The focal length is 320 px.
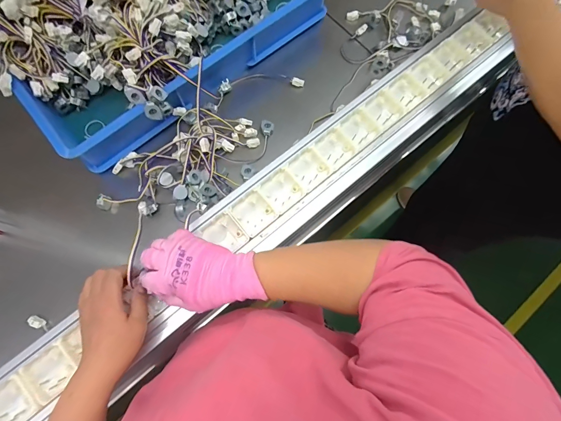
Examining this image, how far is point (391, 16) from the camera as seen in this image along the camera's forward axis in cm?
69.7

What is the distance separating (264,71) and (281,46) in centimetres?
6.2

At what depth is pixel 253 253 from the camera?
363 mm

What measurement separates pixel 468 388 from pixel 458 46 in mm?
536

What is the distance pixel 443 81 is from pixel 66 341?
0.65 metres

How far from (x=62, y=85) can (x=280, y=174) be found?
0.45 meters

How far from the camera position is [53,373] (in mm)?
381

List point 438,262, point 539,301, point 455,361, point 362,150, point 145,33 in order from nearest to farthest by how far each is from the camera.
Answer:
point 455,361 < point 438,262 < point 362,150 < point 145,33 < point 539,301

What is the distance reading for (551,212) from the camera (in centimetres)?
54.8

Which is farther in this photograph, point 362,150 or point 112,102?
point 112,102

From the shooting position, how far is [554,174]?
1.776 ft

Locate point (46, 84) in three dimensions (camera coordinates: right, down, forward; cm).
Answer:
(-41.1, -22.2, 55.9)

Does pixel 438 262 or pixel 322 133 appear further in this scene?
pixel 322 133

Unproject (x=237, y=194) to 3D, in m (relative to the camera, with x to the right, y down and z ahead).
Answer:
(-0.060, -0.023, 0.447)

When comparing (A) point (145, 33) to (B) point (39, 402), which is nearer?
(B) point (39, 402)

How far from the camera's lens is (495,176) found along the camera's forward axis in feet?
2.09

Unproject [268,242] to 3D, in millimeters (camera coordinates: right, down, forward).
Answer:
(-17, 44, 434)

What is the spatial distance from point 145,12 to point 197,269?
1.540 ft

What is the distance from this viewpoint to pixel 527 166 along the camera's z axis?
581mm

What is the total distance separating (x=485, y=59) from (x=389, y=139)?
229 millimetres

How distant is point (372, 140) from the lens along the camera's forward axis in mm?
474

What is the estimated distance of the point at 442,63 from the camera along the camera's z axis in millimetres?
507

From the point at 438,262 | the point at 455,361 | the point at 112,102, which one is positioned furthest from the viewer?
the point at 112,102
